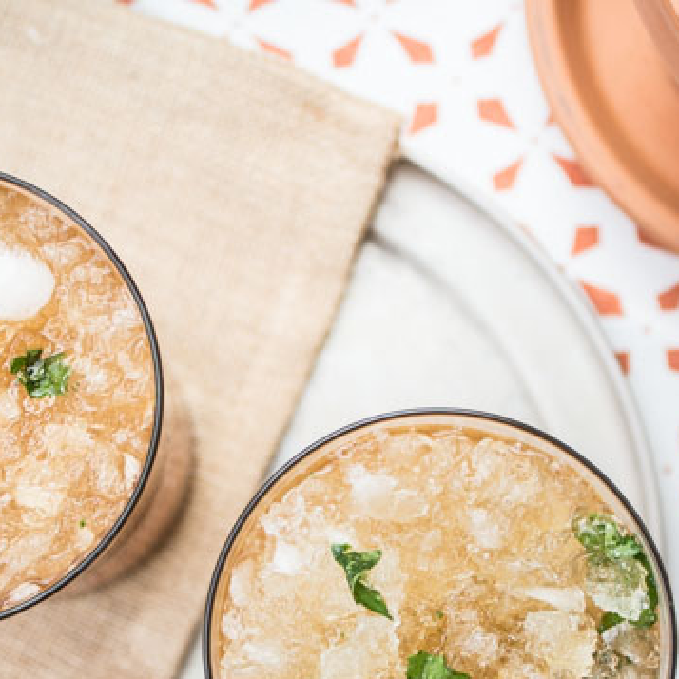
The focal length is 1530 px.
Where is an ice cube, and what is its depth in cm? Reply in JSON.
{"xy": [10, 282], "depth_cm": 27.7}
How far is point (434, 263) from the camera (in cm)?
32.0
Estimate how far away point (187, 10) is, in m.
0.329
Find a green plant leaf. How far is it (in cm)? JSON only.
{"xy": [617, 567], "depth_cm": 27.6}
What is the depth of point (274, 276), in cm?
31.6
